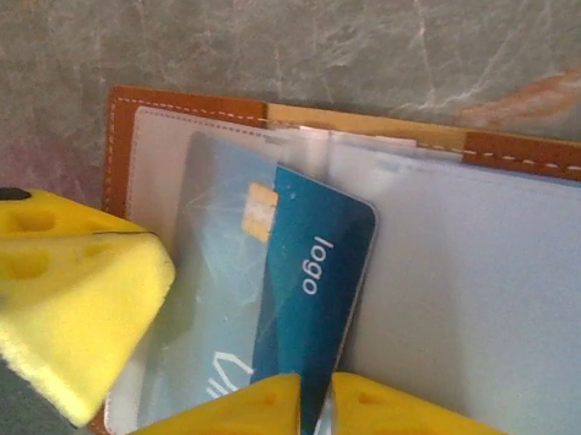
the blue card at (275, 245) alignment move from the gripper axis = Left by 0.9cm / up by 2.3cm.
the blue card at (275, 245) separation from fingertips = 3.1cm.
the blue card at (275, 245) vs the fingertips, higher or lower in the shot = Higher.
